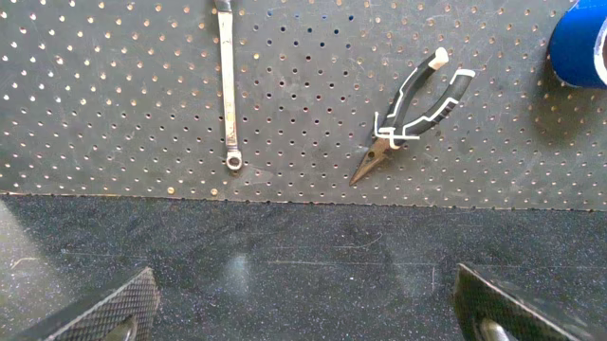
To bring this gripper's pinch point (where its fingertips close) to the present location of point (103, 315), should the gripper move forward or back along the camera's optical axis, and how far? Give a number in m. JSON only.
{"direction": "back", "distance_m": 0.019}

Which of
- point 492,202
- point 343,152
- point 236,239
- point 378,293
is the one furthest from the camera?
point 492,202

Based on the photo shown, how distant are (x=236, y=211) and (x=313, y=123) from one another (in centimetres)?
13.5

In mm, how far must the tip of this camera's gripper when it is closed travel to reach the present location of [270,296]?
183

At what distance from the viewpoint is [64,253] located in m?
0.294

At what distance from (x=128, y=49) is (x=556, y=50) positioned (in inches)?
16.62

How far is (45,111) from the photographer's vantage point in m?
0.327

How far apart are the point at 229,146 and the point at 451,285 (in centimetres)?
26.3

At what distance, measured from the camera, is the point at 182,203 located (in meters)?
0.369

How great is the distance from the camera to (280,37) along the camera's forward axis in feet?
0.981

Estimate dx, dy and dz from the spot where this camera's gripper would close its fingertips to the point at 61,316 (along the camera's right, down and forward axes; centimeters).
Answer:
(-5.4, -0.2, -2.7)

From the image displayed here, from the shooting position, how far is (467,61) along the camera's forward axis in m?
0.310

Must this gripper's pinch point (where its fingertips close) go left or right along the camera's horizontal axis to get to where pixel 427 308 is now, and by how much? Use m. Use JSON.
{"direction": "right", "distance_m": 0.111}

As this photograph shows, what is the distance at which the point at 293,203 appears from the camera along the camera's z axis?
37.9 centimetres

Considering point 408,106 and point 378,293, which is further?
point 408,106

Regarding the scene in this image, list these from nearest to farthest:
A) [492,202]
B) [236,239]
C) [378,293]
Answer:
[378,293], [236,239], [492,202]

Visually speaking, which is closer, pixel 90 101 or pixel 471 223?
pixel 90 101

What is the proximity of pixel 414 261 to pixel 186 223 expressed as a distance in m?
0.244

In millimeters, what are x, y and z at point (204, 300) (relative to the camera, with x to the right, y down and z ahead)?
(-78, 109, 258)

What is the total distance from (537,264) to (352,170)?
209 millimetres

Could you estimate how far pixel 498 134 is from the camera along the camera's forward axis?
1.131 feet

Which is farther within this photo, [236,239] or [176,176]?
[176,176]

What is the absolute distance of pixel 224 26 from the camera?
0.289 m

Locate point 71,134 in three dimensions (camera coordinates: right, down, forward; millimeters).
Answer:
(-250, -42, 338)

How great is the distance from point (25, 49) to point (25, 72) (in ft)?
0.076

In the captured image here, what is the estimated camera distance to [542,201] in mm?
385

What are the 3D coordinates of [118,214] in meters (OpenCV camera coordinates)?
(-0.202, 0.049, 0.345)
